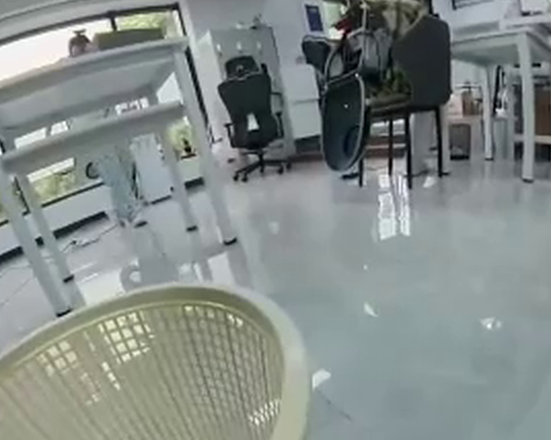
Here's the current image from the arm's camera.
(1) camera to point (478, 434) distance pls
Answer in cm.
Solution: Approximately 28.6 cm.
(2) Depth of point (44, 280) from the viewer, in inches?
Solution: That's 34.9 in.
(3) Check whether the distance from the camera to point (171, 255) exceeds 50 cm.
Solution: Yes.
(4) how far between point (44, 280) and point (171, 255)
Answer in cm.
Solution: Best guess: 53.3 cm.
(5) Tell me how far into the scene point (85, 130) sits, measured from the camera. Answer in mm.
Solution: Roughly 1000 mm from the viewpoint.
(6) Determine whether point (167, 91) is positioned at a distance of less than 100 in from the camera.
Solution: No.
